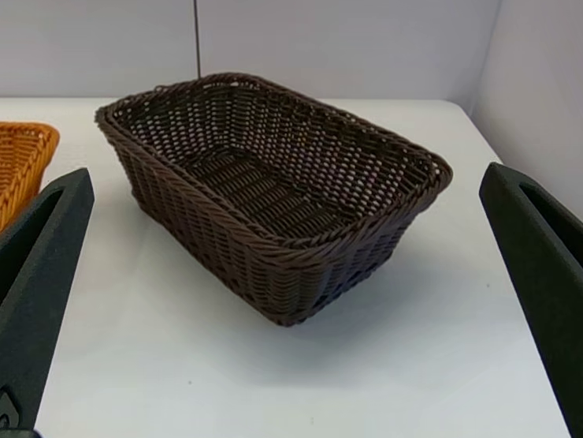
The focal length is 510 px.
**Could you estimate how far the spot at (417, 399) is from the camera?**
34.3 centimetres

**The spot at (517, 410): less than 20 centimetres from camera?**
no

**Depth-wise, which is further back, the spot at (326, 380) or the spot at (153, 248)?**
the spot at (153, 248)

